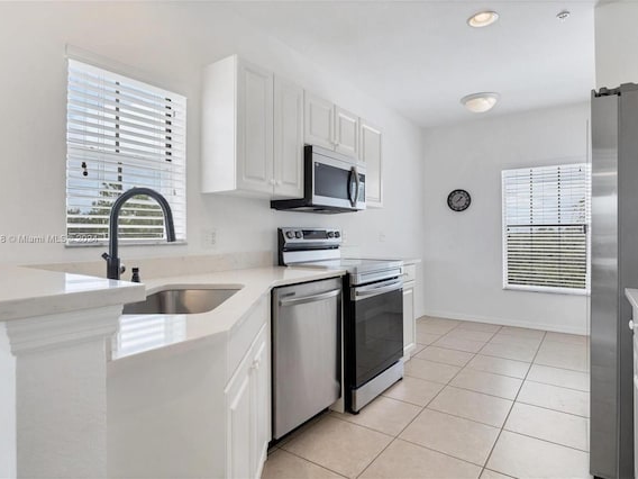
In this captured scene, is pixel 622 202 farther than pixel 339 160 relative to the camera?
No

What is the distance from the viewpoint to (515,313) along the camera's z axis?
15.7 feet

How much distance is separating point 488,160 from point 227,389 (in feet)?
15.5

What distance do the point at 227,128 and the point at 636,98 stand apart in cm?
196

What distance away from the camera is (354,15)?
261 cm

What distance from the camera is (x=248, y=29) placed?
267 centimetres

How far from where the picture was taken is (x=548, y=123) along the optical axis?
4529 mm

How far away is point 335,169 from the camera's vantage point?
290cm

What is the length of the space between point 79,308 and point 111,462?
380 millimetres

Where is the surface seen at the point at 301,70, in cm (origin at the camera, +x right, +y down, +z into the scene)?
(-15, -140, 317)

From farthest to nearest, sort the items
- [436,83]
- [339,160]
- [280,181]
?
[436,83]
[339,160]
[280,181]

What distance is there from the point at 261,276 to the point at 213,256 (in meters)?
0.39

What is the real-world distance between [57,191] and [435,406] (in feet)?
8.15

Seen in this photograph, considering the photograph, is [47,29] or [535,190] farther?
[535,190]

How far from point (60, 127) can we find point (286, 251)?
5.28 ft

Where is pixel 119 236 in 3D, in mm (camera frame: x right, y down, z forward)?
(-1025, -15, 1954)

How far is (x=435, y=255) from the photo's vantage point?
5314mm

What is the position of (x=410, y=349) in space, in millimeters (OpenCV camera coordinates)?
(816, 977, 3437)

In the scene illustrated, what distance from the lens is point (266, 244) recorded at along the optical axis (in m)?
2.82

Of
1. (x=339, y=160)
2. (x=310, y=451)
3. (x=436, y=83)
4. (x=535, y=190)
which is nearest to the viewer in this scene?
(x=310, y=451)

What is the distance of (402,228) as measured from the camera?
4821 millimetres

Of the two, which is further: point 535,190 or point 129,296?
point 535,190

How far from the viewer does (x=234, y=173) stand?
2163 millimetres
